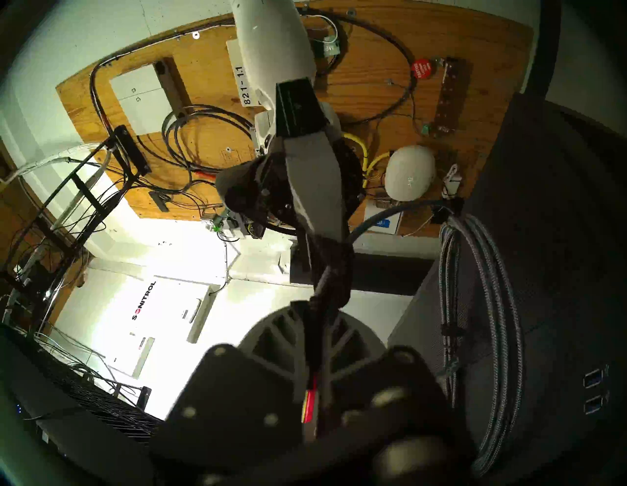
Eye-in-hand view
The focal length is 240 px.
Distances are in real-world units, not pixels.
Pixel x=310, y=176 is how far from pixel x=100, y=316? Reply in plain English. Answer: The actual distance between pixel x=100, y=316 and pixel x=310, y=176 is close to 2.69 m.
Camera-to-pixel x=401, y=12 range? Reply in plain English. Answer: The distance from the camera to pixel x=401, y=12 is 0.66 m.
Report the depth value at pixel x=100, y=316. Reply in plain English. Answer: Measured from the camera, pixel x=100, y=316 is 1.86 m away.
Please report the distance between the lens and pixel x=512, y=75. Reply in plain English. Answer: Relative to the camera, pixel x=512, y=75 sits at a depth of 0.71 m.
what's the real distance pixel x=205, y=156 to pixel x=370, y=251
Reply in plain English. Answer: Going straight from pixel x=205, y=156 to pixel x=370, y=251 covers 1.29 m.
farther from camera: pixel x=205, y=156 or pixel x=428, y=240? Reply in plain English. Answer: Of pixel x=205, y=156 and pixel x=428, y=240, the camera is farther from pixel x=428, y=240.
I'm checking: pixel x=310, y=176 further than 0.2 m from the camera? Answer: No.
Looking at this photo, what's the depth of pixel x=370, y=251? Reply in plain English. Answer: In camera coordinates, pixel x=370, y=251 has a depth of 1.79 m.
